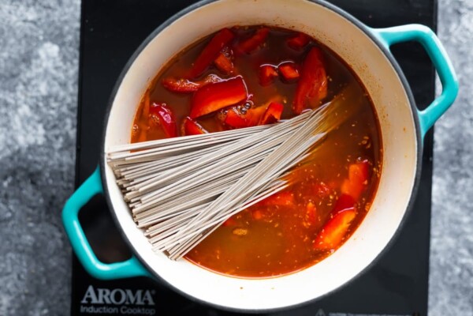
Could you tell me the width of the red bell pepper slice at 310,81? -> 2.3 centimetres
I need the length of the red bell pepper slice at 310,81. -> 5.4 centimetres
